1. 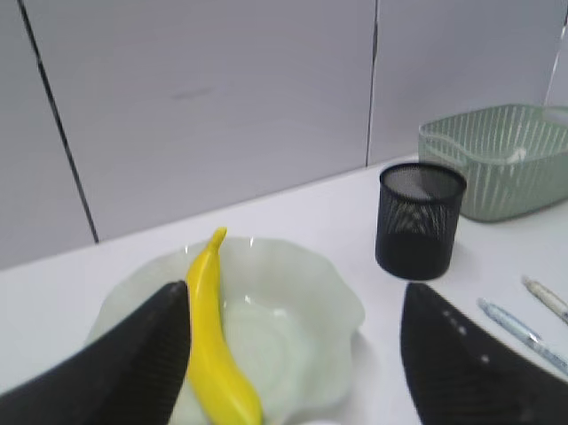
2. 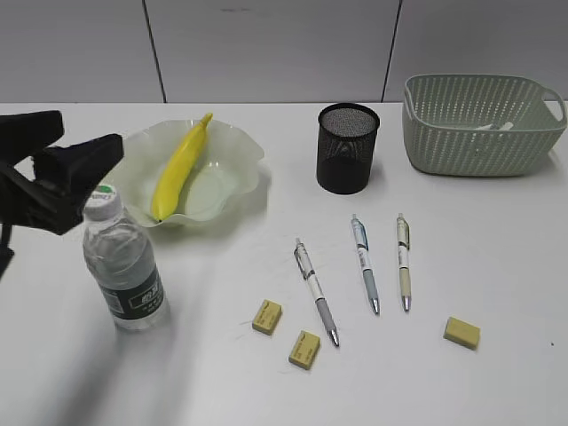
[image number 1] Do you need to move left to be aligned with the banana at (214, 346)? yes
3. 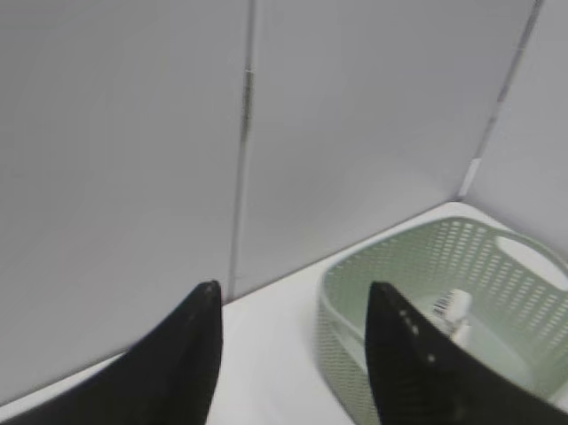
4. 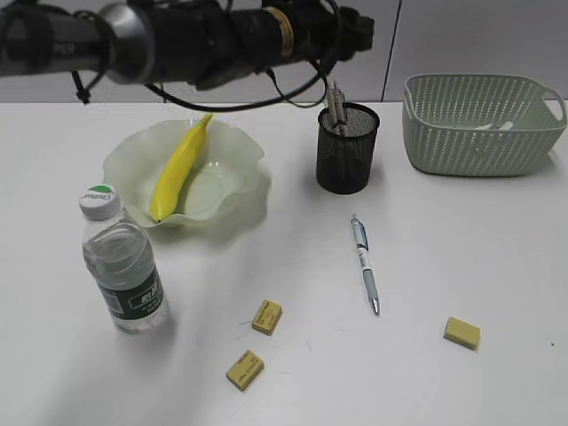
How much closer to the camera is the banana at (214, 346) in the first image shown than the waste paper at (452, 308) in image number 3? 7.6cm
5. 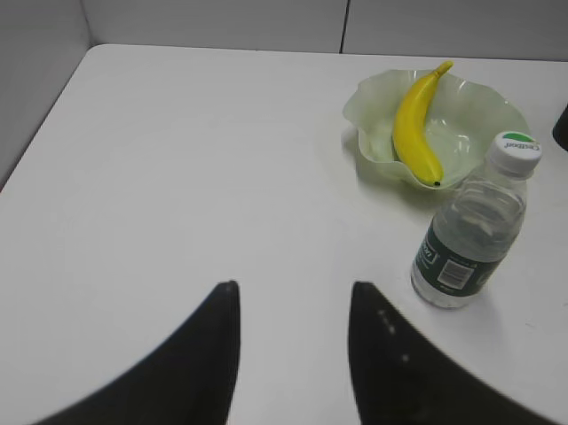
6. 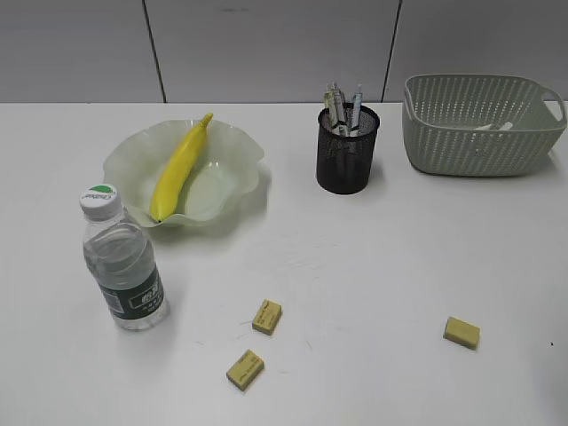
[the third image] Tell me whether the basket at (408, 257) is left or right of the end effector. right
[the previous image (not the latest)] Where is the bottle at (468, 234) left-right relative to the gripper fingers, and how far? 13.4cm to the right
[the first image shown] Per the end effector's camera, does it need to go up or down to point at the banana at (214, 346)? down
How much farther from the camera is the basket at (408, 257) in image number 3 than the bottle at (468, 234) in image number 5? 8.6cm
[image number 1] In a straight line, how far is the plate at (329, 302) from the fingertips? approx. 26.0cm
